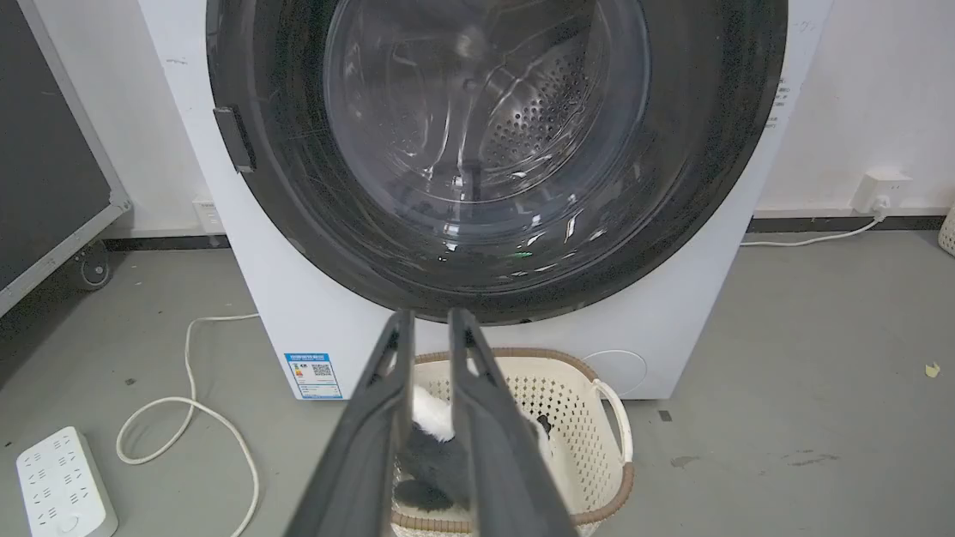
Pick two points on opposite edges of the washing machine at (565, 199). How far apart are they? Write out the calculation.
True span ≈ 60.0 cm
Edges: (214, 199), (757, 199)
Span in the image = 757 − 214 = 543 px
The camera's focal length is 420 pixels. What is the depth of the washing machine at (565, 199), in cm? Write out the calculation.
Distance from the camera = focal length × true span ÷ span in the image = 420 × 60.0 ÷ 543 = 46.4 cm
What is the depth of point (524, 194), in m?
0.489
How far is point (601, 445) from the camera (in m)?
0.511
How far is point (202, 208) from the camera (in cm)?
107.9
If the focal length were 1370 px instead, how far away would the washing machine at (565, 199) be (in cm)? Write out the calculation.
Distance from the camera = focal length × true span ÷ span in the image = 1370 × 60.0 ÷ 543 = 151.4 cm
